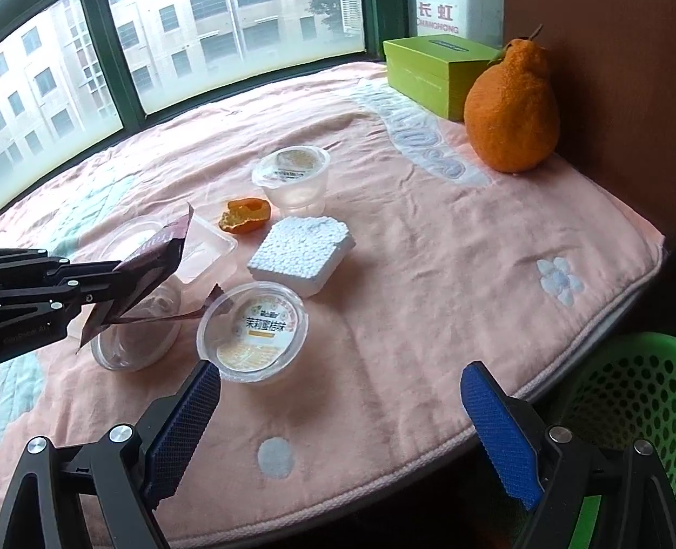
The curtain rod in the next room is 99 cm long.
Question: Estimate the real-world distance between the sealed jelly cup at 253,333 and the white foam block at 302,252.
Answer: 6.5 cm

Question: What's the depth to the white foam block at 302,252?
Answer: 22.9 cm

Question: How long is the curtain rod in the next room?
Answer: The curtain rod in the next room is 99 cm long.

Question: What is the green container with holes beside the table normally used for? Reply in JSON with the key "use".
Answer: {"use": "holding items or waste"}

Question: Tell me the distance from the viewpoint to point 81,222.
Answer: 37.9 cm

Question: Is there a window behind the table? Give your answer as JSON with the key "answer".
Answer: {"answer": "yes"}

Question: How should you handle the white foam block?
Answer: Grip it lightly by its sides so the soft foam doesn't get dented or crumble.

